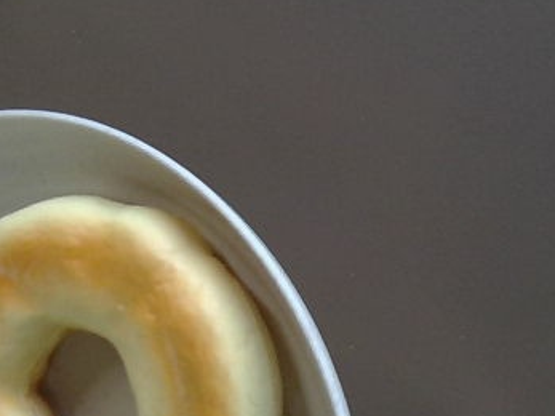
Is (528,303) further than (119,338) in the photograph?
Yes

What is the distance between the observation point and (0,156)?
0.679ft

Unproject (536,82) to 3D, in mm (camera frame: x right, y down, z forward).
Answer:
(97, -47, 278)

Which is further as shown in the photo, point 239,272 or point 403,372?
point 403,372

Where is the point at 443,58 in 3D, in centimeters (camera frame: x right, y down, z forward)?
(6.5, -5.8, 29.2)

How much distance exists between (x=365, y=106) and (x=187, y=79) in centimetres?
8.5

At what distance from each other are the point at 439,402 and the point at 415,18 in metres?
0.154

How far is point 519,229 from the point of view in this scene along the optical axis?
0.918 ft

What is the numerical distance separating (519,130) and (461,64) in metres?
0.034

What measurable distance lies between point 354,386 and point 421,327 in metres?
0.039

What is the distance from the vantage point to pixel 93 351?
0.202 meters

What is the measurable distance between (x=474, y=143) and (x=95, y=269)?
167 millimetres

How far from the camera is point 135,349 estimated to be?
0.176 m

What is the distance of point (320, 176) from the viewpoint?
313 mm

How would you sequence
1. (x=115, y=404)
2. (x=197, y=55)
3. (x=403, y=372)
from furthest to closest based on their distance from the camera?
1. (x=197, y=55)
2. (x=403, y=372)
3. (x=115, y=404)

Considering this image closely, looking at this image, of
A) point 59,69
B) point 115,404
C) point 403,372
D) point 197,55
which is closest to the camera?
point 115,404

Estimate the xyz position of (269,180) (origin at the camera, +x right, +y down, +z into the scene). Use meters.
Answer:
(-0.003, -0.012, 0.323)

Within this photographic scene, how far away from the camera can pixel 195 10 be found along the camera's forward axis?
337 mm

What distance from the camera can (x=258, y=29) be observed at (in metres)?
0.325

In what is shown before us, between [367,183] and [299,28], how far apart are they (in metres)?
0.072

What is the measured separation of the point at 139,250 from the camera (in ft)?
0.576

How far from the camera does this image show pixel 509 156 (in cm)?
28.2

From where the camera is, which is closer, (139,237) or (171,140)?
(139,237)
